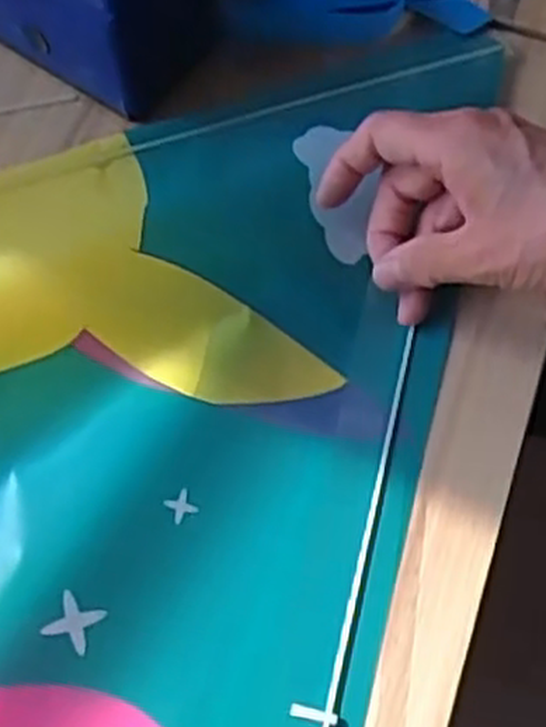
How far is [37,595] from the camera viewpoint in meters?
0.369

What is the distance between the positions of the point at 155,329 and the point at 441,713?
0.627ft

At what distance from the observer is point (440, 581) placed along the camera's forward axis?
1.257ft

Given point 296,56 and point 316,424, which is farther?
point 296,56

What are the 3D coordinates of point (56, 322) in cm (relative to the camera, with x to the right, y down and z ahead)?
(-8.7, -1.6, 40.1)

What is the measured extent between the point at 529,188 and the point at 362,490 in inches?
5.45

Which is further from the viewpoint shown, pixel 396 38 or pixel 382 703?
pixel 396 38

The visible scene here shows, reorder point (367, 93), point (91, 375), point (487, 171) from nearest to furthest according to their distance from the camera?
point (487, 171) < point (91, 375) < point (367, 93)

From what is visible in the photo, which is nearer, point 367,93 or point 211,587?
point 211,587

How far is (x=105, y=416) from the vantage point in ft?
1.308

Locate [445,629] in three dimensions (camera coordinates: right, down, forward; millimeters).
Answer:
(67, 104, 375)

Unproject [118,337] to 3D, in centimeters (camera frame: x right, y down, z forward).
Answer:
(-6.4, -1.0, 40.8)

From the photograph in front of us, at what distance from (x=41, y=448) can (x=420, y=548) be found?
157 millimetres

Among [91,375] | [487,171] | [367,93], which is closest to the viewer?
[487,171]

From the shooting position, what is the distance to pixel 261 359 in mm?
415

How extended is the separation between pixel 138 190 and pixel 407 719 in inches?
9.80

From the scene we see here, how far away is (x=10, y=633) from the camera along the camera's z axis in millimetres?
362

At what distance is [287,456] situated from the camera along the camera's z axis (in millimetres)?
404

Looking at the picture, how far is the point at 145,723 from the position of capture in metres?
0.360

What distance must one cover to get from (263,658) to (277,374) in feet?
0.384

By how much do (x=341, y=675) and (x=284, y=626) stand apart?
0.030 meters

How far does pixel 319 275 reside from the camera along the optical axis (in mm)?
428

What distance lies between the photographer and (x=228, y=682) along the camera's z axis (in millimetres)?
368
